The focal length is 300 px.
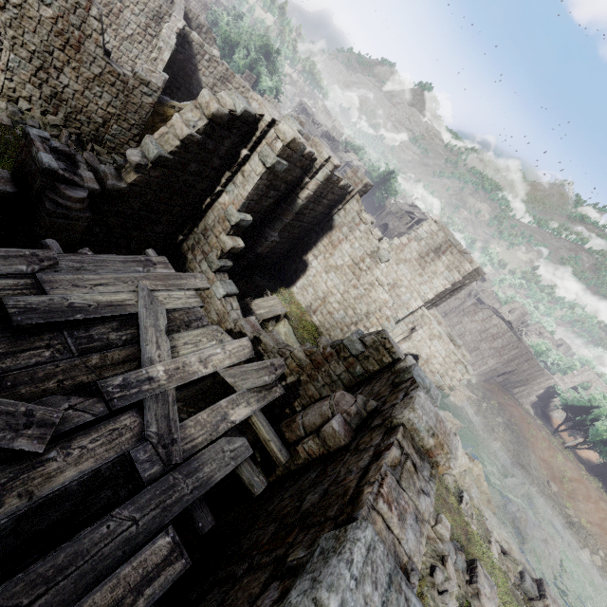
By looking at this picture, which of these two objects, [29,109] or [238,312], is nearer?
[238,312]

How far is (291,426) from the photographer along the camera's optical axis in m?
5.03

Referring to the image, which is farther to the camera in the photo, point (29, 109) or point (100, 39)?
point (29, 109)

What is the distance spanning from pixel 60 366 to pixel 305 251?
17875 mm

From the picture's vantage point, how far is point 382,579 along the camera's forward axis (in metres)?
1.76

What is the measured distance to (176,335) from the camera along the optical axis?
4414 millimetres

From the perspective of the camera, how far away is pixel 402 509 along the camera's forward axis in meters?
2.56

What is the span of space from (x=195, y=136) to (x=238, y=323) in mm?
6364

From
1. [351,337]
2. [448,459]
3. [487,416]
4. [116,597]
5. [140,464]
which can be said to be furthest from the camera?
[487,416]

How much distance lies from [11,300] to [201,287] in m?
2.67

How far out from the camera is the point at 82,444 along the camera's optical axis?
2828mm

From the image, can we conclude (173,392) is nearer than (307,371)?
Yes

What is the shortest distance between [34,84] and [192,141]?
11.6m

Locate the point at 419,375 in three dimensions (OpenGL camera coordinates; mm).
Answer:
(2183, -1346, -5703)

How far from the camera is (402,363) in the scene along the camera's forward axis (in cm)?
702

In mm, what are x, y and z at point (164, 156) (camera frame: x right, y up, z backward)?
(-4120, 4345, -9000)

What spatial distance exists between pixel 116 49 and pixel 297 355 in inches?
988

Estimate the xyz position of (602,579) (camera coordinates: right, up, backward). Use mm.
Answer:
(30502, -28085, -30938)

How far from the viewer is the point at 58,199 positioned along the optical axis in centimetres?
769

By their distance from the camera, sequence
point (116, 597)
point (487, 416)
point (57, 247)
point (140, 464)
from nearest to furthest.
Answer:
point (116, 597) < point (140, 464) < point (57, 247) < point (487, 416)

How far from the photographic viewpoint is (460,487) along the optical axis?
762 inches

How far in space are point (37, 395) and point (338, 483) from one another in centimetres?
301

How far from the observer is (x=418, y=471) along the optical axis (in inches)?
122
